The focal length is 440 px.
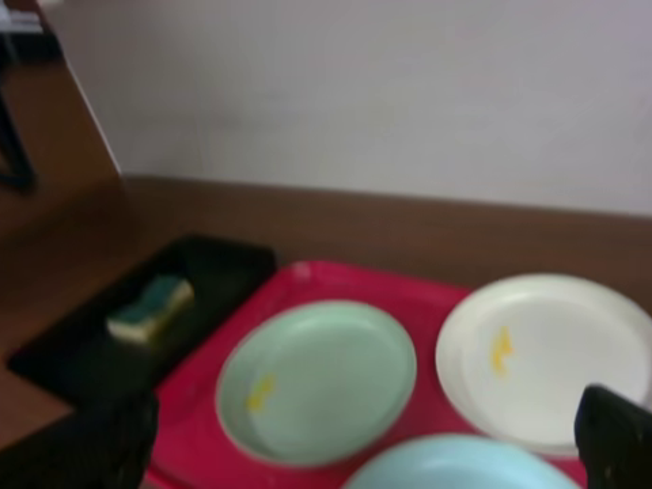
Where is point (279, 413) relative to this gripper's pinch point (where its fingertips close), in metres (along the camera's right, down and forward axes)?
(-0.049, 0.118, 0.307)

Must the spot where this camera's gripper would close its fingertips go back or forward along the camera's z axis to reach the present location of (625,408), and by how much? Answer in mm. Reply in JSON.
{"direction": "back", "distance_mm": 20}

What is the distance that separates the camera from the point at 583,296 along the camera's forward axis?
0.403 m

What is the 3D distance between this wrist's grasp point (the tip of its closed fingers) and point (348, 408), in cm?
31.4

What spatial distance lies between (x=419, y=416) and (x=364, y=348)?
96 millimetres

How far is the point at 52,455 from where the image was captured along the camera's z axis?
6.9 cm

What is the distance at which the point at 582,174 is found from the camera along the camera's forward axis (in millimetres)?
566

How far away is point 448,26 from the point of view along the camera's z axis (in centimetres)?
55.6

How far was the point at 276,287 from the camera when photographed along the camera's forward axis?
546 millimetres

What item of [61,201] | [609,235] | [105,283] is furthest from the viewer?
[61,201]

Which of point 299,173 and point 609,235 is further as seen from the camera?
point 299,173

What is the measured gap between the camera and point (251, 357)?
0.455m

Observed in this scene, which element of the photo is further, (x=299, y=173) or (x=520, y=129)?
(x=299, y=173)

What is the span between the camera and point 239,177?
90.7 centimetres

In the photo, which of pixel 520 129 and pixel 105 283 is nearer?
pixel 520 129

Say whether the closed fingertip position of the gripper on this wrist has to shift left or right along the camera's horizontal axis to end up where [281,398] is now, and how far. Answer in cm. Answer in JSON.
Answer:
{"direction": "left", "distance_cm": 4.8}

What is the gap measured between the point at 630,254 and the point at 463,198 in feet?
0.821

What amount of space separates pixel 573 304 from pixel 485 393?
131 mm

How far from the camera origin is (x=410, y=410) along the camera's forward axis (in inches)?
14.71

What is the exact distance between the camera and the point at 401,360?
0.417 m

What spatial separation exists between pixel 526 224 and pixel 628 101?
0.191 m

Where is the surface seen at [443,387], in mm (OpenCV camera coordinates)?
(100, 121, 366)

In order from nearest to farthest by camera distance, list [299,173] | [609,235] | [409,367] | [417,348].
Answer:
[409,367]
[417,348]
[609,235]
[299,173]

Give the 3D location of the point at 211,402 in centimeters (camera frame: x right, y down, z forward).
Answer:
(-10.8, 15.1, 43.1)

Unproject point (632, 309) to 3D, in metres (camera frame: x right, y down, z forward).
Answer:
(0.271, 0.057, 0.365)

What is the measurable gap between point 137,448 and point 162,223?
0.769 m

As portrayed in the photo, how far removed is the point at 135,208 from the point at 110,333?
1.312ft
